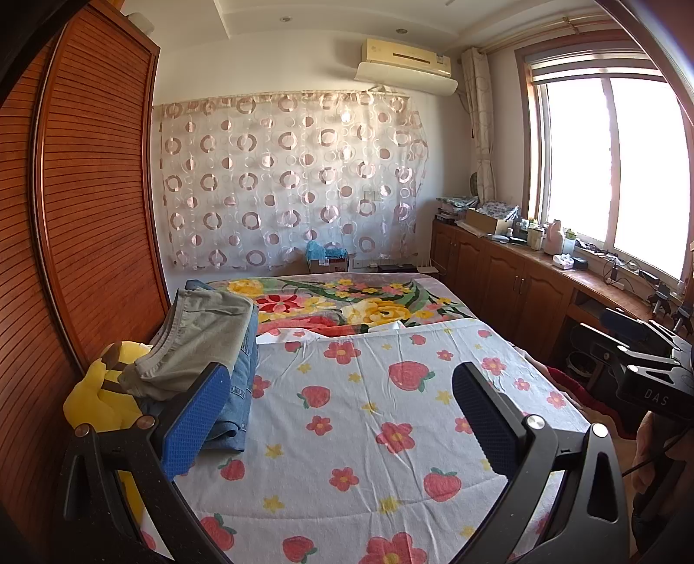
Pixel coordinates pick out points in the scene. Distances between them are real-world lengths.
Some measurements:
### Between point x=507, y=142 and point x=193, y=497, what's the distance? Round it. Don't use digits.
Two hundred thirty-nine centimetres.

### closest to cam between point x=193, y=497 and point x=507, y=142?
Point x=193, y=497.

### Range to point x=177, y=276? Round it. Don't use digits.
One hundred ninety-one centimetres.

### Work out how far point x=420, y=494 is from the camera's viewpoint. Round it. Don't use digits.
Twenty-three centimetres.

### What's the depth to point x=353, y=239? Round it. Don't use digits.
Two hundred eight centimetres.

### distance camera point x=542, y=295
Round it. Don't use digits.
One hundred fifteen centimetres.

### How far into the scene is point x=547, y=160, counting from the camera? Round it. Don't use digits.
One hundred thirty-one centimetres.

